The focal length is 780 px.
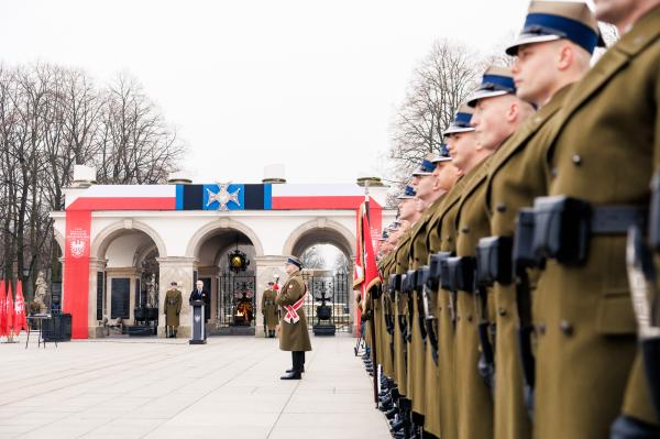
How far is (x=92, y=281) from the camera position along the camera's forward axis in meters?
28.3

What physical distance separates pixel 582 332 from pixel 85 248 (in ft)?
91.8

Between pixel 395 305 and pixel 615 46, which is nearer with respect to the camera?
pixel 615 46

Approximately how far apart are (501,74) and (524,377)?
181cm

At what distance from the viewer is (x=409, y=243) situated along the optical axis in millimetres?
6012

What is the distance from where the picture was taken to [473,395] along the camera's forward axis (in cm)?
331

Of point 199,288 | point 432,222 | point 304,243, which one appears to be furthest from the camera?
point 304,243

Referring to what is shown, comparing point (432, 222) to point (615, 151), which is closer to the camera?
point (615, 151)

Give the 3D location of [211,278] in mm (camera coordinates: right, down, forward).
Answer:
(-4991, 2507, 33031)

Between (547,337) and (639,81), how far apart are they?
760 millimetres

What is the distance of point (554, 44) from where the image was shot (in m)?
2.97

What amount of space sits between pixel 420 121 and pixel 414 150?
57.1 inches

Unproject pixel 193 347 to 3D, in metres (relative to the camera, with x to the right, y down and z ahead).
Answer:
(-3.96, 3.69, 22.66)

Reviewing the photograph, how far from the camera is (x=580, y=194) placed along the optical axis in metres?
2.11

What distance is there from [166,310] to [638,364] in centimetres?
2691

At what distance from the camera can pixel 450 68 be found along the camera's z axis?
34438mm

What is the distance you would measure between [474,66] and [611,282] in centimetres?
3354

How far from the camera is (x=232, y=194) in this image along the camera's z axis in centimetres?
2855

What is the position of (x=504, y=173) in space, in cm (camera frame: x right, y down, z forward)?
(63, -17, 285)

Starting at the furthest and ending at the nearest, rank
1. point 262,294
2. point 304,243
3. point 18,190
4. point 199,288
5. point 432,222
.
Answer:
point 18,190
point 304,243
point 262,294
point 199,288
point 432,222

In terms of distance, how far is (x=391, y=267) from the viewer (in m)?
8.61

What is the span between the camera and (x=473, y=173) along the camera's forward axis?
4078 mm

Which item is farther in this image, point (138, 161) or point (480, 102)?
point (138, 161)
